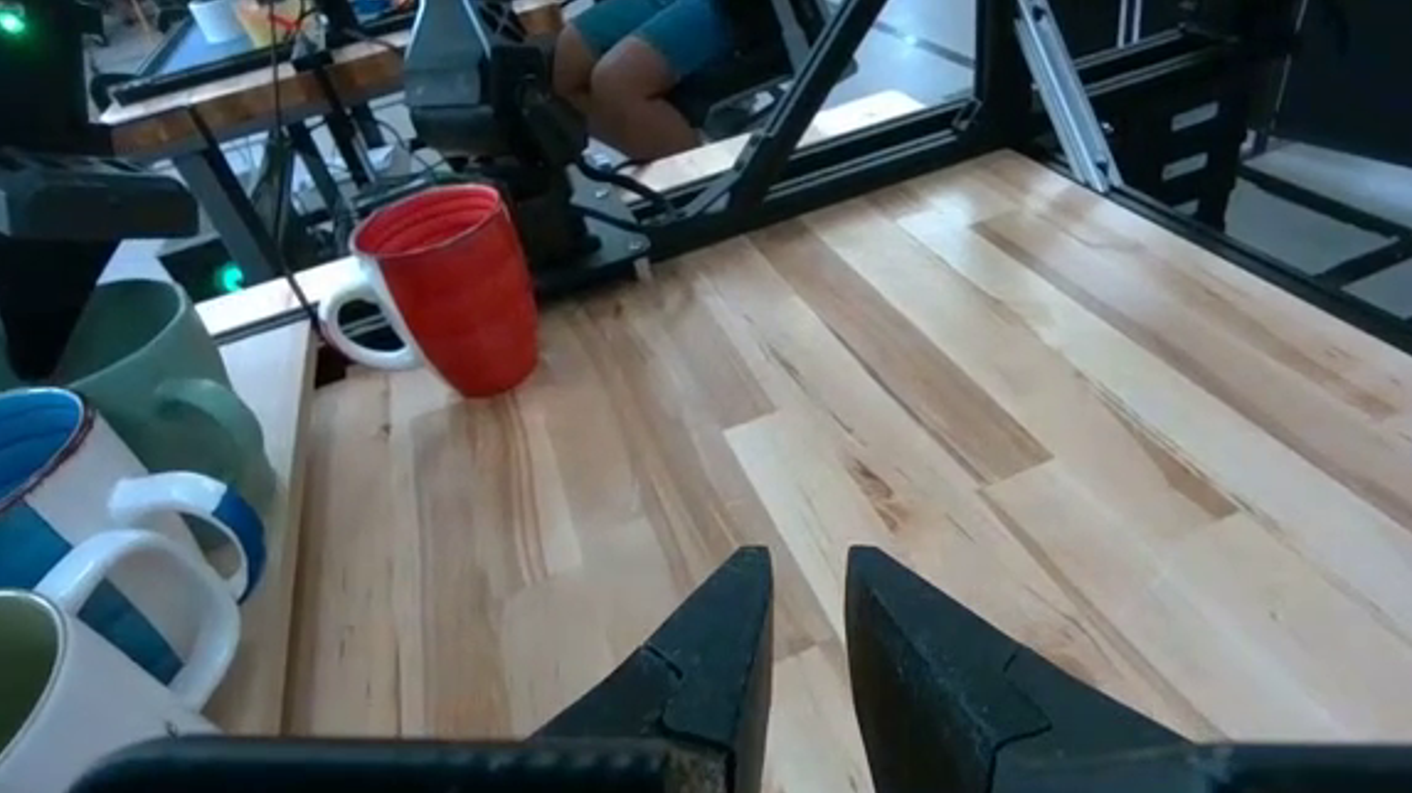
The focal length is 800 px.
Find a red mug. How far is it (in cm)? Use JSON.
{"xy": [439, 254], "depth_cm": 42.1}
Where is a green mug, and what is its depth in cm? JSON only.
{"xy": [139, 360], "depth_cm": 29.4}
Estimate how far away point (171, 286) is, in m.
0.327
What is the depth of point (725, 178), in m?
0.577
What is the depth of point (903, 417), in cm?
41.0
